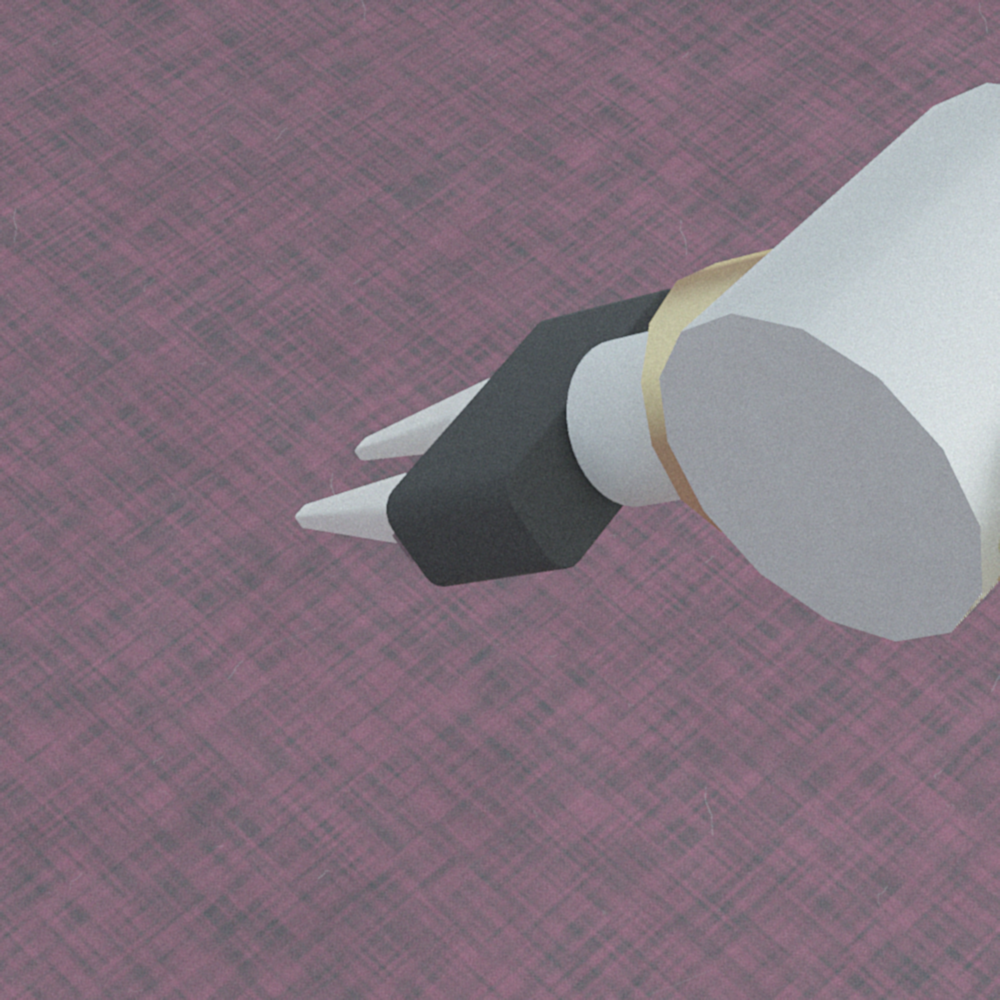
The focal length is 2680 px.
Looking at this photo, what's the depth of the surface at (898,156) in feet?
Its depth is about 2 ft.
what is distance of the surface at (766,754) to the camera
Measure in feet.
It's roughly 4 ft from the lens.
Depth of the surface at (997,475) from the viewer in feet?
Its depth is about 2 ft.
